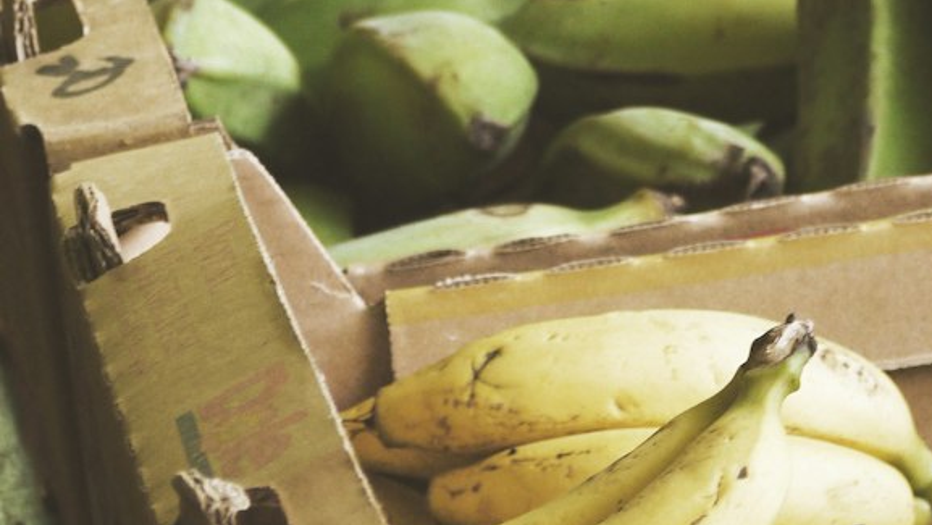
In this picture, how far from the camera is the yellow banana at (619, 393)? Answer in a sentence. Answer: The distance from the camera to the yellow banana at (619, 393) comes out to 88.2cm.
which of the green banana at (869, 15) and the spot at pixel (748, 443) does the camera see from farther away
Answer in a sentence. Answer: Looking at the green banana at (869, 15) and the spot at pixel (748, 443), the one further back is the green banana at (869, 15).
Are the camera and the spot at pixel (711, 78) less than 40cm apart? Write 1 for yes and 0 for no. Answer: 0
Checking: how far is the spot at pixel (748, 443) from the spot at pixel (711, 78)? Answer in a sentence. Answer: The straight-line distance between the spot at pixel (748, 443) and the spot at pixel (711, 78) is 26.7cm.
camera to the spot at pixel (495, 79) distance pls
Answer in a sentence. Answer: Relative to the camera, the spot at pixel (495, 79) sits at a depth of 103.4cm.
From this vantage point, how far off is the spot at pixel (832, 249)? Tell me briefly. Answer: The depth of the spot at pixel (832, 249) is 94.0cm.
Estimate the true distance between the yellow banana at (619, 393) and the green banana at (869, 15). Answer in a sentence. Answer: The distance separating the yellow banana at (619, 393) and the green banana at (869, 15) is roughly 18.2cm.
